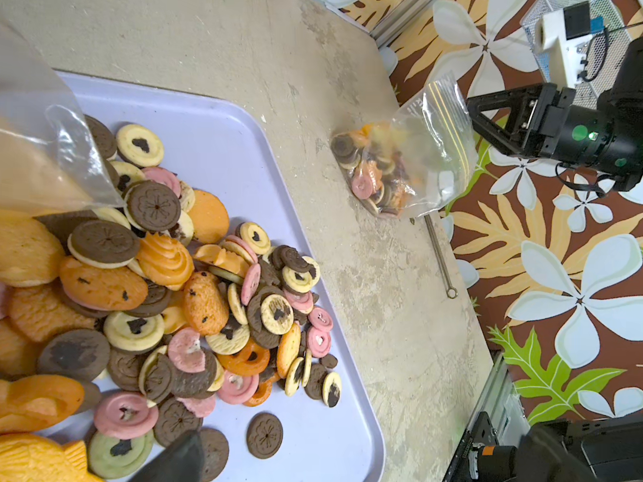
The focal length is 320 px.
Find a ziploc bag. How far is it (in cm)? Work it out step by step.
Position in the image: (408, 160)
Edges: (392, 116), (442, 206)
Size in pixels = √((442 − 392)² + (206 − 116)²) = 103 px
Real size ≈ 13.4 cm
Depth = focal length × real size ÷ size in pixels = 320 × 13.4 ÷ 103 = 41.6 cm
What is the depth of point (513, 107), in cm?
35.3
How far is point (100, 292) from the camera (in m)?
0.165
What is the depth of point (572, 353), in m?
0.661
